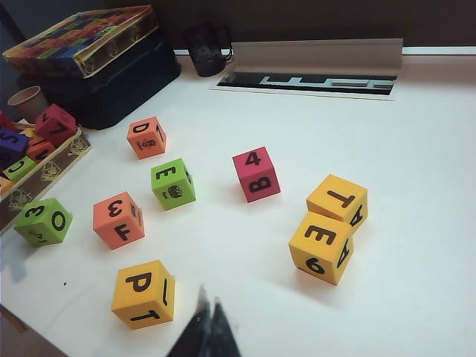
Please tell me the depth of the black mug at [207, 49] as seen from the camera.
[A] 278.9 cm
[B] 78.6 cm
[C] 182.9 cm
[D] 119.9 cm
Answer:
B
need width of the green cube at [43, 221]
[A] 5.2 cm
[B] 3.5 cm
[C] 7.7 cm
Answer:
C
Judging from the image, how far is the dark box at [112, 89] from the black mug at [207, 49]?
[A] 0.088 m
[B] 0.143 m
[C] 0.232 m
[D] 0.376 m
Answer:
C
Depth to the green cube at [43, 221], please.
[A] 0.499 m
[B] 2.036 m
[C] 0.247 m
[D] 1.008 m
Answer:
A
